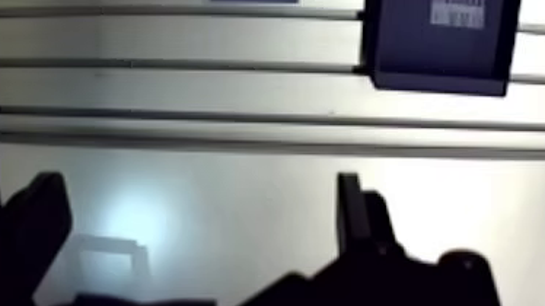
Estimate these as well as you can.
Give me the range from the camera to the spot at pixel [181, 255]. I need it in inches. Leave out the unit.
Answer:
22.6
How far is the spot at pixel [334, 47] from where the picture was taken (inches)? Leave out the unit.
Answer:
19.3
Tell me how far into the scene the spot at pixel [322, 112] sits, measured from the camera. I need it in inches. Leave out the unit.
Answer:
20.3
which one closer to camera, the spot at pixel [101, 258] or the spot at pixel [13, 5]?
Answer:
spot at pixel [13, 5]
How far does the spot at pixel [354, 139] lie from the point of view of this shot (inches)? Leave out the unit.
Answer:
20.8
Estimate the distance that separates the spot at pixel [181, 255] and the spot at pixel [354, 139]. I need it in inches. Leave out the unit.
Answer:
8.5
How far off is the spot at pixel [181, 156] from whoever took this picture (inches)? Leave out the unit.
Answer:
20.7
need distance the spot at pixel [101, 258] to the spot at pixel [322, 112]
I need it in inches. Leave out the unit.
Answer:
11.2
